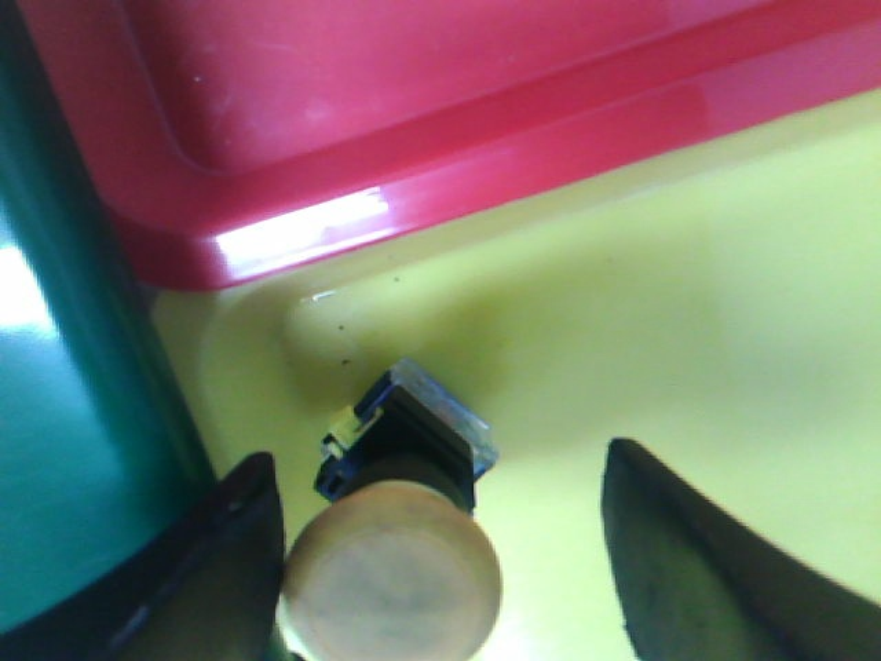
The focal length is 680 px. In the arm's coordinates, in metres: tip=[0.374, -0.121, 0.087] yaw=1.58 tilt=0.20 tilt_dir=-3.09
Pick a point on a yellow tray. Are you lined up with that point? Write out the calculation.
Yellow tray: at (680, 302)
Where the gripper would land: (453, 500)
Error right in the picture ≈ 0.062 m
Error up in the picture ≈ 0.022 m
Picture right, in the arm's axes = (cos(yaw), sin(yaw)) = (cos(1.58), sin(1.58)) = (-0.009, 1.000)
Picture up, in the arm's axes = (-sin(yaw), cos(yaw)) = (-1.000, -0.009)
Move = error right × picture right + error up × picture up = 0.062 × (-0.009, 1.000) + 0.022 × (-1.000, -0.009) = (-0.023, 0.062) m
New position = tip + move = (0.374, -0.121) + (-0.023, 0.062) = (0.351, -0.059) m
Length of the move = √((-0.023)² + 0.062²) = 0.066 m
Lined up (within 0.02 m)? 0.066 ≥ 0.02, so no
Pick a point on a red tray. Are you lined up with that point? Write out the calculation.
Red tray: at (264, 137)
Where the gripper would land: (453, 500)
Error right in the picture ≈ -0.046 m
Error up in the picture ≈ 0.068 m
Picture right, in the arm's axes = (cos(yaw), sin(yaw)) = (cos(1.58), sin(1.58)) = (-0.009, 1.000)
Picture up, in the arm's axes = (-sin(yaw), cos(yaw)) = (-1.000, -0.009)
Move = error right × picture right + error up × picture up = -0.046 × (-0.009, 1.000) + 0.068 × (-1.000, -0.009) = (-0.068, -0.047) m
New position = tip + move = (0.374, -0.121) + (-0.068, -0.047) = (0.306, -0.168) m
Length of the move = √((-0.068)² + (-0.047)²) = 0.083 m
Lined up (within 0.02 m)? 0.083 ≥ 0.02, so no
